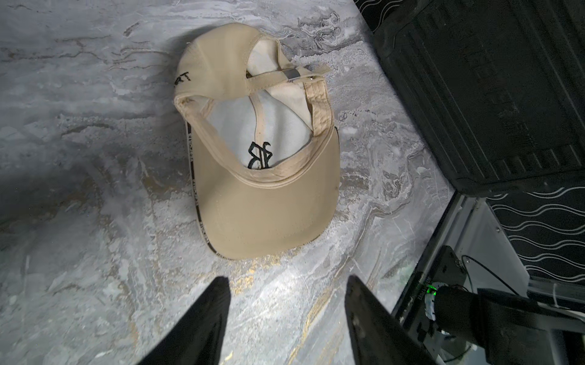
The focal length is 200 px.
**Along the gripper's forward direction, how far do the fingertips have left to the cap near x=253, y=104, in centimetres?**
Roughly 21.7 cm ahead of the tips.

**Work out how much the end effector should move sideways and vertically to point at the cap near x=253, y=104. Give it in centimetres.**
Correction is 4.6 cm left and 4.1 cm up.

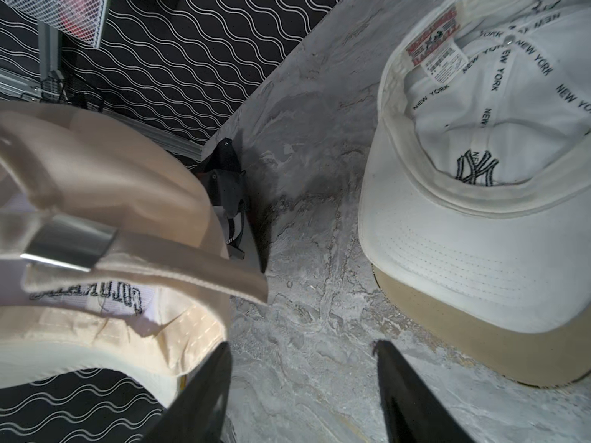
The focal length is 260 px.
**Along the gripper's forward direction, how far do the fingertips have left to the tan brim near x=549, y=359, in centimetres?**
Roughly 6.2 cm ahead of the tips.

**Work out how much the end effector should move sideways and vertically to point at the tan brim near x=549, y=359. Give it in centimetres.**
Correction is 17.7 cm right and 8.8 cm down.

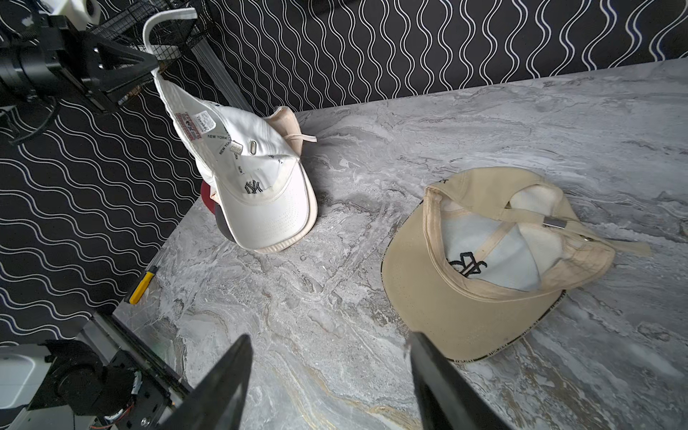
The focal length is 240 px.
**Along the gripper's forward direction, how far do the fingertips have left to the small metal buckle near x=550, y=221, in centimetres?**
Roughly 20.2 cm ahead of the tips.

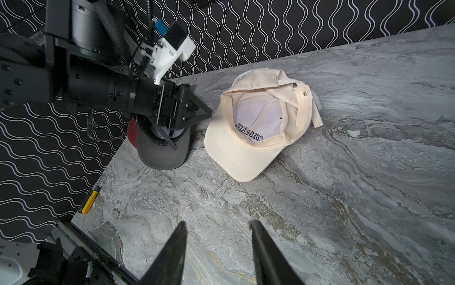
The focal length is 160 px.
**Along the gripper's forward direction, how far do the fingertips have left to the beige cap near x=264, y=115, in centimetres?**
Roughly 29.8 cm ahead of the tips.

